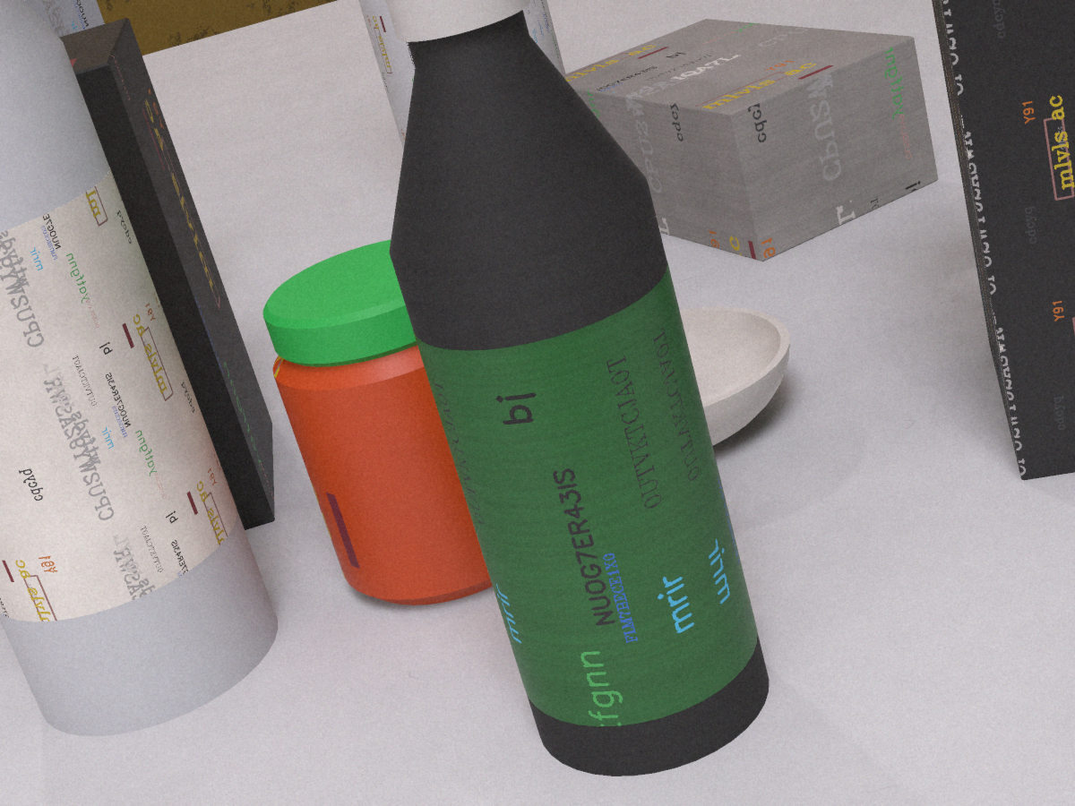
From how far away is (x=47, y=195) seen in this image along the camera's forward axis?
1.469ft

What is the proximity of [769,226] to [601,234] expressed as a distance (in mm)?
351

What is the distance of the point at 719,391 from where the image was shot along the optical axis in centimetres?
59.6

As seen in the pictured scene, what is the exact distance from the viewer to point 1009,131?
17.82 inches

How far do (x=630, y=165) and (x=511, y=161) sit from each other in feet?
0.11

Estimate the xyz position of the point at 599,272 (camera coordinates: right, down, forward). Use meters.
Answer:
(0.013, -0.028, 0.370)

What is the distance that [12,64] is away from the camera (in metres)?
0.44

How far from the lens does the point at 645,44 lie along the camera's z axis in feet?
2.73

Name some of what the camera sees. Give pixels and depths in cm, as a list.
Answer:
- box (765,128): 69.4 cm

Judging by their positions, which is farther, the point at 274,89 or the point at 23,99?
the point at 274,89

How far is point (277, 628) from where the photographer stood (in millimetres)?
531

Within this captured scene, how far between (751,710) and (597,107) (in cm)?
41.3

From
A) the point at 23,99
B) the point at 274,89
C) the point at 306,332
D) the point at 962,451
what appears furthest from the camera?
the point at 274,89

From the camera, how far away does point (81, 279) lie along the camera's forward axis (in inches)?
18.01

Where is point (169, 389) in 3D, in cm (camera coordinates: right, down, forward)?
(-10.4, -0.4, 48.5)

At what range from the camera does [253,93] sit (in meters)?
1.32

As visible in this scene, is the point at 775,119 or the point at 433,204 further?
the point at 775,119

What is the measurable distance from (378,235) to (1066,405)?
47.5 cm
